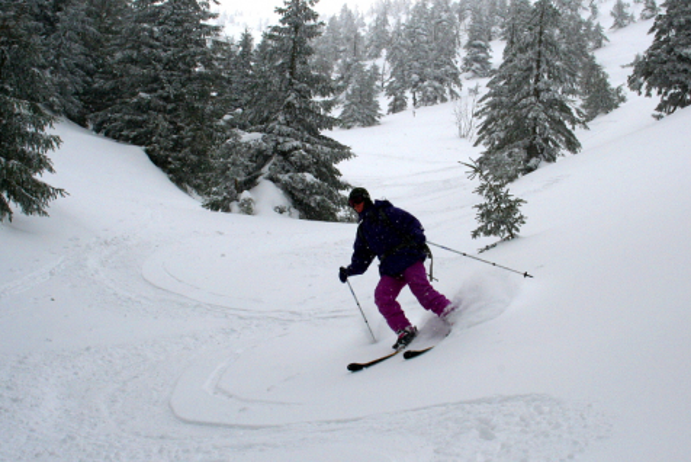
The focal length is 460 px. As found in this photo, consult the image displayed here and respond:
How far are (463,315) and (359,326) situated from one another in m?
1.83

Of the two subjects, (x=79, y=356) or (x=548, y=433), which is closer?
(x=548, y=433)

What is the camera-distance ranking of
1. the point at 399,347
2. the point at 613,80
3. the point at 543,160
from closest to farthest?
1. the point at 399,347
2. the point at 543,160
3. the point at 613,80

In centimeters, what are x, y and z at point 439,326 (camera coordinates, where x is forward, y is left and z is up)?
(534, -112, -113)

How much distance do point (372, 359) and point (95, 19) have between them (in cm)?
3372

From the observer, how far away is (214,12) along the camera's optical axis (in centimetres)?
2483

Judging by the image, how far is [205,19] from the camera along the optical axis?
80.5ft

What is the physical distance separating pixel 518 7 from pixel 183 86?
1955 centimetres

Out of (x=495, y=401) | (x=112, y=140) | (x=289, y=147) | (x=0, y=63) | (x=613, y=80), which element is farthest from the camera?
(x=613, y=80)

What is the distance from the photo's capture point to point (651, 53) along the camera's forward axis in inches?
821

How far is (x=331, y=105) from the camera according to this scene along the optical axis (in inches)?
717

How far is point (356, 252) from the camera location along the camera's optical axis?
571 cm

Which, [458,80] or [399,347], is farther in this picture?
[458,80]

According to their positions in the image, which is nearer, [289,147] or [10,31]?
[10,31]

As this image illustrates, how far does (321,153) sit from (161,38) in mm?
11240

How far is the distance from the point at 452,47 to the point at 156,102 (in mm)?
60764

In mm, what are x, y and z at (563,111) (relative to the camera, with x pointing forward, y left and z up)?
(20428, -10170, 5538)

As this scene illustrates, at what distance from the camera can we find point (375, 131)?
179 ft

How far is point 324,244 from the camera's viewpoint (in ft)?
38.9

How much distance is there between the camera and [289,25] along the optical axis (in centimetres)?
1752

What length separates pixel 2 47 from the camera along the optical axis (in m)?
10.5

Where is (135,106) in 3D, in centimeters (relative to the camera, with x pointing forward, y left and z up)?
(2337, 1016, 606)

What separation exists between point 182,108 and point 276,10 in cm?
762
